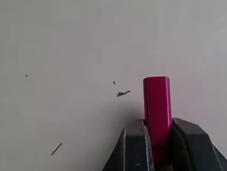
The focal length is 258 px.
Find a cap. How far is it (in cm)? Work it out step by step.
Location: (158, 108)
Opposite edges: (155, 77), (161, 163)
Apparent span = √((161 − 155)² + (163 − 77)²) = 86 px
Physical span ≈ 3.3 cm
Distance from the camera = focal length × physical span / apparent span = 258 × 3.3 / 86 = 9.9 cm
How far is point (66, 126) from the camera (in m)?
0.11
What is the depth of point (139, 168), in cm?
6.6
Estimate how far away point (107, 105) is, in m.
0.12
